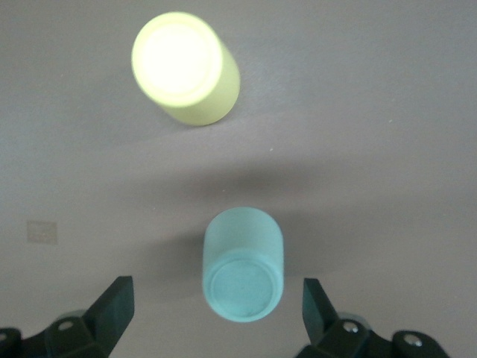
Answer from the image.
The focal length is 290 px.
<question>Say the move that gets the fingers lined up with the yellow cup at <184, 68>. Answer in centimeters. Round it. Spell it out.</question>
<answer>Two centimetres to the left / thirteen centimetres up.</answer>
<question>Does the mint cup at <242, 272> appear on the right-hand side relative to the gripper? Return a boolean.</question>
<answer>True</answer>
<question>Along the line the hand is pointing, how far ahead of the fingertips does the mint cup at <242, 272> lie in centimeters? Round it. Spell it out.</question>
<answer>Three centimetres.</answer>
